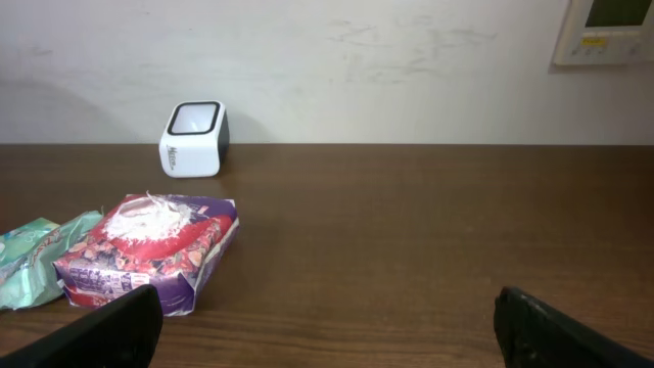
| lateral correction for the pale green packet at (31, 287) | left |
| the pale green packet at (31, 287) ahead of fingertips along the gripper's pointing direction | 146 mm |
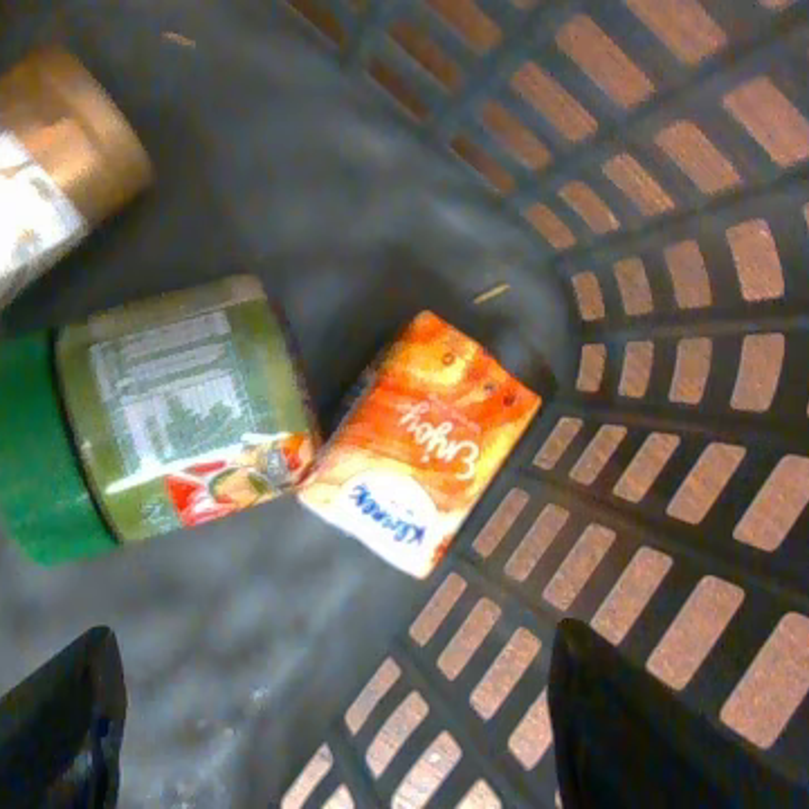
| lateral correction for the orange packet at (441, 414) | right |
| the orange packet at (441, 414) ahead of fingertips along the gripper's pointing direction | 146 mm |
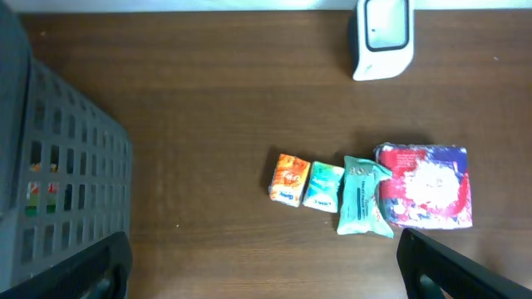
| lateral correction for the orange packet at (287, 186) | right |
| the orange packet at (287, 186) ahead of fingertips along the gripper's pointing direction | 287 mm |
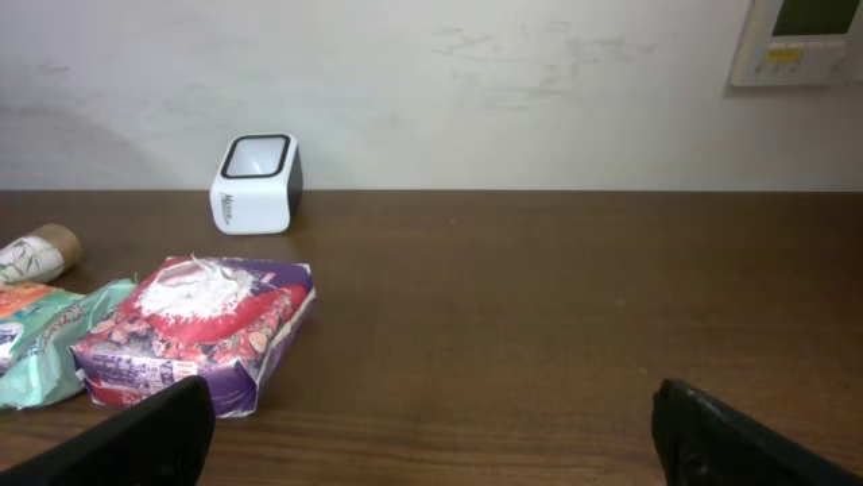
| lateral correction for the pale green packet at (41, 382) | left |
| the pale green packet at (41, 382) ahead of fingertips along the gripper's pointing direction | 145 mm |
